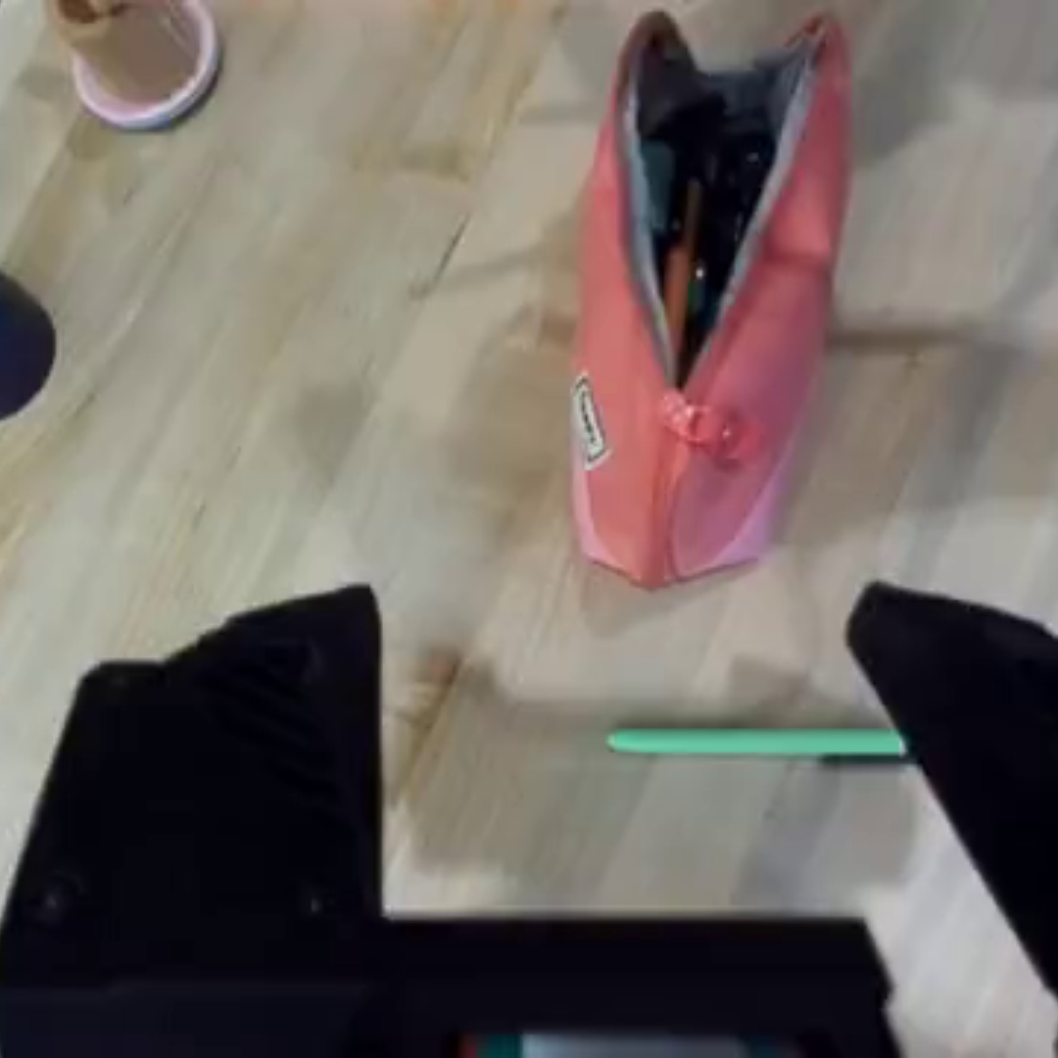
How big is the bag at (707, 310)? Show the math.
Actual span ≈ 22.0 cm
Edges: (693, 574), (721, 75)
Span in the image = √((721 - 693)² + (574 - 75)²) = 500 px
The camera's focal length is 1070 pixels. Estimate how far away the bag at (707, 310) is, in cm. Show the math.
Depth = focal length × actual span / span in the image = 1070 × 22.0 / 500 = 47.1 cm
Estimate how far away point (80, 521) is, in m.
0.530
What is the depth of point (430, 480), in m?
0.495
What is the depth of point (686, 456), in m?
0.380
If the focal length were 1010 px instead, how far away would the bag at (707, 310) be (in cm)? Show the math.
Depth = focal length × actual span / span in the image = 1010 × 22.0 / 500 = 44.4 cm
